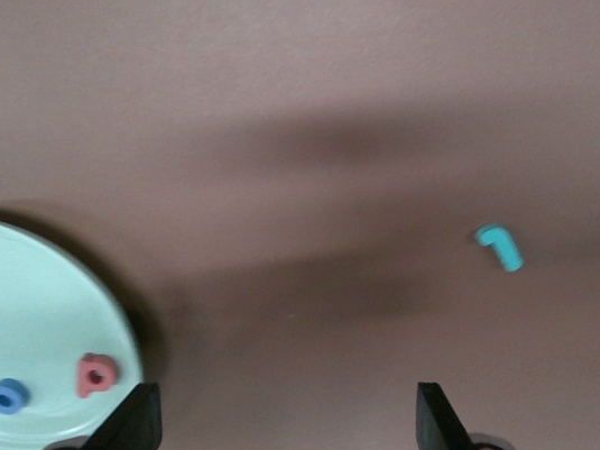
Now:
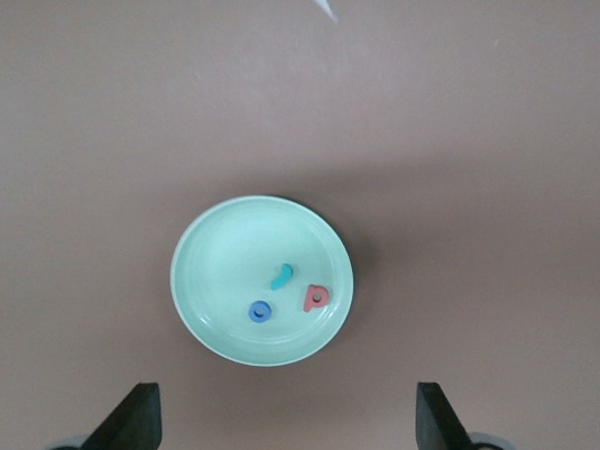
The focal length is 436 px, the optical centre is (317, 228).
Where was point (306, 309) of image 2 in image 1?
[83, 393]
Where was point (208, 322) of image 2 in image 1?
out of view
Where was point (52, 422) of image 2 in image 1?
out of view
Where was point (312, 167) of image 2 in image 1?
[47, 156]
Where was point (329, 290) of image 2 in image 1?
[114, 362]
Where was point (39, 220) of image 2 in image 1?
out of view
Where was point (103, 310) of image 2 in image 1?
out of view
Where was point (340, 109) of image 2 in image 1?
[77, 40]
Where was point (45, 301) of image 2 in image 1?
out of view
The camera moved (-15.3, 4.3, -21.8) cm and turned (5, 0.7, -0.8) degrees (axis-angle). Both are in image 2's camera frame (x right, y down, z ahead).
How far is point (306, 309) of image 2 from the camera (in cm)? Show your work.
In image 1: (83, 393)
Lens distortion: small
With the camera's turn undone = (83, 393) rotated by (-5, -0.7, 0.8) degrees = (64, 436)
Shift in x = 64 - 306 = -242 px
Pixels from centre = 64 - 317 = -253 px
Depth = (focal length * move right - pixels from centre * move ahead) / shift = (436 * (-15.3) - (-253) * (-21.8)) / (-242) = (-6670.8 - 5515.4) / (-242) = -12186.2 / (-242) = 50.4 cm
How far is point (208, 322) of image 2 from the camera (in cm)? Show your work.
In image 1: out of view, so can't triangulate
Estimated depth ~ 49.4 cm
